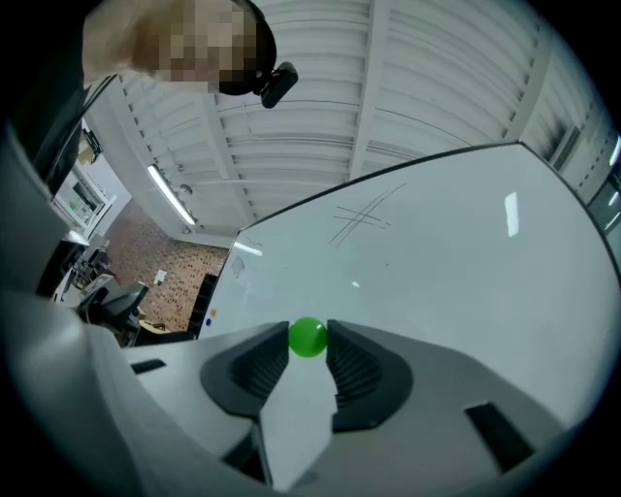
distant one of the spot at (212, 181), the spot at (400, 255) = The spot at (212, 181).
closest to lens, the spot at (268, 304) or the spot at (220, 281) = The spot at (268, 304).
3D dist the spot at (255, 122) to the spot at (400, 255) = 1684 mm.
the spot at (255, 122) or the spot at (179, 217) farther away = The spot at (179, 217).
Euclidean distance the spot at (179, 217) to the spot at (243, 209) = 2037 mm.
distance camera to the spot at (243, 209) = 2010 mm.
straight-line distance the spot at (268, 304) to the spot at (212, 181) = 2013 mm.
